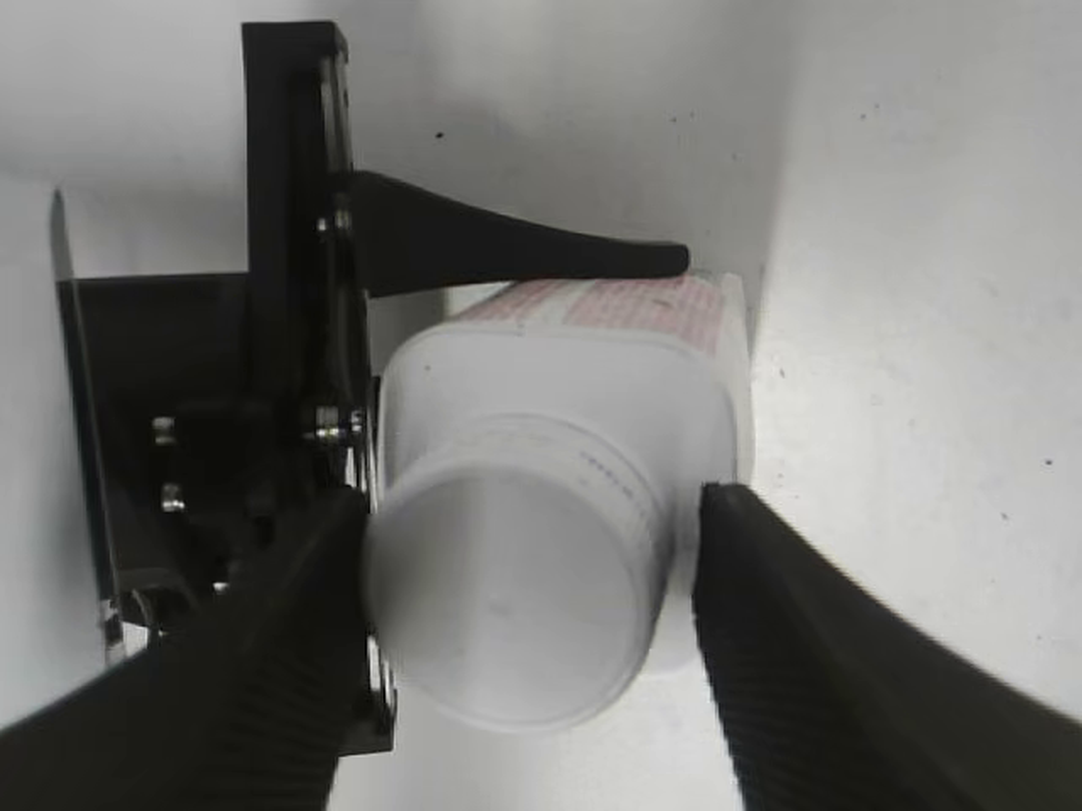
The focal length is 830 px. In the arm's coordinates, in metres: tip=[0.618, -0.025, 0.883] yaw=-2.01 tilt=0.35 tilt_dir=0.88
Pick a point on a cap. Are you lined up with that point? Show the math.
Cap: pixel (516, 583)
Spot straight below the gripper: (537, 547)
Offset right in the picture ≈ 0.006 m (measured parallel to the ground, though from here the point appears left of the landing spot)
Offset up in the picture ≈ 0.011 m (measured parallel to the ground, though from here the point appears below the landing spot)
Picture right, in the arm's axes = (cos(yaw), sin(yaw)) = (cos(-2.01), sin(-2.01)) = (-0.425, -0.905)
Picture up, in the arm's axes = (-sin(yaw), cos(yaw)) = (0.905, -0.425)
Move = offset right × picture right + offset up × picture up = 0.006 × (-0.425, -0.905) + 0.011 × (0.905, -0.425) = (0.007, -0.010) m
New position = tip + move = (0.618, -0.025) + (0.007, -0.010) = (0.625, -0.035) m
Distance to move = √(0.007² + (-0.010)²) = 0.012 m
Lined up (within 0.02 m)? 0.012 < 0.02, so yes
